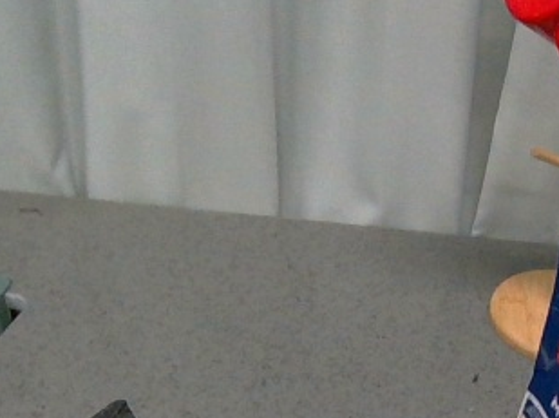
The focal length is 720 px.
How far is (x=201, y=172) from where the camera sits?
2.436 ft

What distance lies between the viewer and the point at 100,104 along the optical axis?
0.735m

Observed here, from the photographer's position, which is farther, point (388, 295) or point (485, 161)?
point (485, 161)

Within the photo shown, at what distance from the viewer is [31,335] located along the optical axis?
0.572 metres

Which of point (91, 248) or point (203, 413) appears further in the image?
point (91, 248)

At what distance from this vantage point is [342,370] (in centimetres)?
52.7

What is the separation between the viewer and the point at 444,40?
2.068 ft

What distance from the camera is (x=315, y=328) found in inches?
22.59

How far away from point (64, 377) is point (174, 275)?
146mm

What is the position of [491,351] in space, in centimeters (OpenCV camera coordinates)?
(16.6, 11.1, 54.5)

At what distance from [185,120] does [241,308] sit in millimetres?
213

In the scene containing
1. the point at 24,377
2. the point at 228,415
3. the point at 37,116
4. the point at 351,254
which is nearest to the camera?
the point at 228,415

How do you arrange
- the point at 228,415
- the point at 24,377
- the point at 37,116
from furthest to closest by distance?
1. the point at 37,116
2. the point at 24,377
3. the point at 228,415

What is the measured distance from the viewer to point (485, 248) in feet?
2.258

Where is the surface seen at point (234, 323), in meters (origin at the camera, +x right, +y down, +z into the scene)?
(-0.036, 0.092, 0.582)

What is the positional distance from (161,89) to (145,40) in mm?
45

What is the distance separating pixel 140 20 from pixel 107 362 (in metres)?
0.316

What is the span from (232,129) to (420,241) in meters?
0.211

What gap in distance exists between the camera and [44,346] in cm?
55.8

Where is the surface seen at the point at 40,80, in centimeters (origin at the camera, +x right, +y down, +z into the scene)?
(-22.7, -12.1, 74.4)

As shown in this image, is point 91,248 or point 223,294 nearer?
point 223,294

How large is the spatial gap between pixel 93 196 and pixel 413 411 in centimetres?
43.6

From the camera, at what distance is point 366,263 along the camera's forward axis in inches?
26.11
